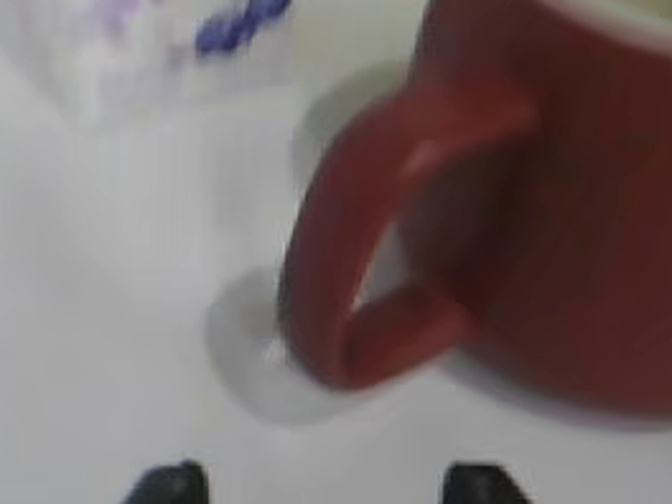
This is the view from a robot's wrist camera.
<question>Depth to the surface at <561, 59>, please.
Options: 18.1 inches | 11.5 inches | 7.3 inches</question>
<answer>7.3 inches</answer>
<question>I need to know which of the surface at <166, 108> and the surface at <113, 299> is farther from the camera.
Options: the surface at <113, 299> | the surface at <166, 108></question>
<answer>the surface at <166, 108></answer>
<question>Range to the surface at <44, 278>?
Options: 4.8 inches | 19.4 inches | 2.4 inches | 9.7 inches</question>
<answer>9.7 inches</answer>
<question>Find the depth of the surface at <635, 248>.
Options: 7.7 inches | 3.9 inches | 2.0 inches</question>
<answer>7.7 inches</answer>
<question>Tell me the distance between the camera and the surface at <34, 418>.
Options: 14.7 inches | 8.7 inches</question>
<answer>8.7 inches</answer>
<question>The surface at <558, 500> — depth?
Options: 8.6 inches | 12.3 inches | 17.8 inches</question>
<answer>8.6 inches</answer>
